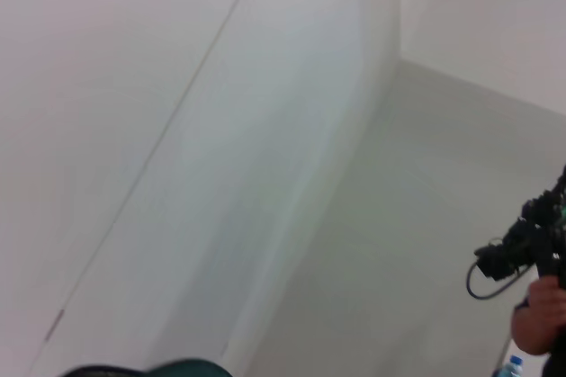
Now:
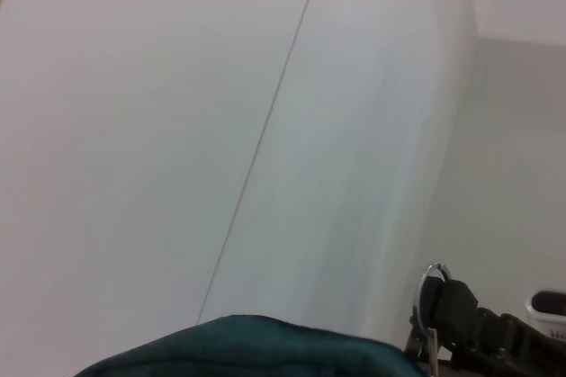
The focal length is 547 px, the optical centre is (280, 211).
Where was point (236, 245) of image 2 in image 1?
[122, 219]
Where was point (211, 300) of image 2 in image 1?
[89, 269]
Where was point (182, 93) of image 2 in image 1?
[88, 68]
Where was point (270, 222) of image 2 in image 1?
[161, 202]
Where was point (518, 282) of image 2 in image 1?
[386, 286]
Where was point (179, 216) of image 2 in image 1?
[67, 185]
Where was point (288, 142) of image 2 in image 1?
[191, 129]
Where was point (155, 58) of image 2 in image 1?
[65, 31]
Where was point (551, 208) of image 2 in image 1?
[425, 224]
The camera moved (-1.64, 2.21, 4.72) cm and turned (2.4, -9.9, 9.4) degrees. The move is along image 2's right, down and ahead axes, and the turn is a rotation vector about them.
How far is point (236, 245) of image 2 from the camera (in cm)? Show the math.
Match in image 1: (122, 219)
Lens distortion: small
With the camera's turn undone = (122, 219) rotated by (-2.4, 9.9, -9.4) degrees = (225, 259)
Shift in y = 259 - 245 = 14 px
Pixels from centre = 259 - 211 = 48 px
Depth = (focal length × move down - pixels from centre × move ahead) / shift = (547 × 2.21 - 48 × 4.72) / 14 = (1208.87 - 226.56) / 14 = 982.31 / 14 = 70.2 cm
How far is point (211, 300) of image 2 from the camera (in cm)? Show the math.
Match in image 1: (89, 269)
Lens distortion: small
With the camera's turn undone = (89, 269) rotated by (-2.4, 9.9, -9.4) degrees = (202, 311)
Shift in y = 311 - 300 = 11 px
Pixels from centre = 311 - 211 = 100 px
Depth = (focal length × move down - pixels from centre × move ahead) / shift = (547 × 2.21 - 100 × 4.72) / 11 = (1208.87 - 472) / 11 = 736.87 / 11 = 67.0 cm
